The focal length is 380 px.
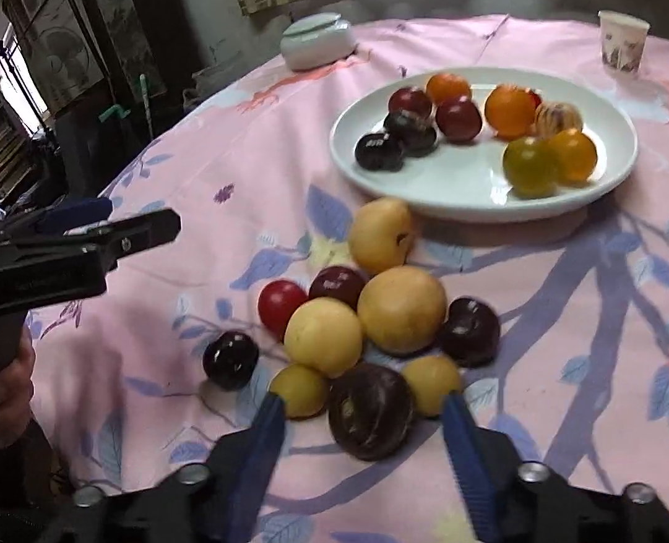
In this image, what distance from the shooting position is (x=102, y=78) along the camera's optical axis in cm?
162.4

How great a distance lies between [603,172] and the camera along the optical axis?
0.215 m

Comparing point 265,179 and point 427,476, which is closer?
point 427,476

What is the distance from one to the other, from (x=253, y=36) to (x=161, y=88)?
0.498 metres

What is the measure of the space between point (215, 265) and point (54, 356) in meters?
0.169

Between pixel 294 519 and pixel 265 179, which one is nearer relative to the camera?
pixel 294 519

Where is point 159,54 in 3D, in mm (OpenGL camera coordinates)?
(-814, 1003, -1408)

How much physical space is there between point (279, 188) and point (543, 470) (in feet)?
1.008

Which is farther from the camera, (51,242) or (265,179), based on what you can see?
(265,179)

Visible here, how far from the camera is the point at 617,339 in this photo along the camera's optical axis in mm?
149

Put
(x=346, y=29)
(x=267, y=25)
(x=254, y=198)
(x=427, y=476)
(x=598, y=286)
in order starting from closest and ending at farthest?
(x=427, y=476), (x=598, y=286), (x=254, y=198), (x=346, y=29), (x=267, y=25)

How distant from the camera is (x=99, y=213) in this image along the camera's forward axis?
23.9 centimetres

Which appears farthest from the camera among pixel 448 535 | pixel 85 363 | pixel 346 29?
pixel 346 29

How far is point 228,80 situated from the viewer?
1.149 m

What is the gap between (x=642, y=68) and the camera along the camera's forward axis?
1.126 feet

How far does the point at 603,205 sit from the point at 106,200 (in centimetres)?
35.3

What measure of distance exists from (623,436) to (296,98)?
20.82 inches

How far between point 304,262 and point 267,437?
16.8cm

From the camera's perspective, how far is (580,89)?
0.907 ft

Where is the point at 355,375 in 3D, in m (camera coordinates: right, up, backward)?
(0.009, -0.043, -0.155)

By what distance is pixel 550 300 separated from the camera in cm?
17.9

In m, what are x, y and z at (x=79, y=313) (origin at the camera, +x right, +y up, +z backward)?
(-0.241, -0.034, -0.299)

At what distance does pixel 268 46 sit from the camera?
1388mm
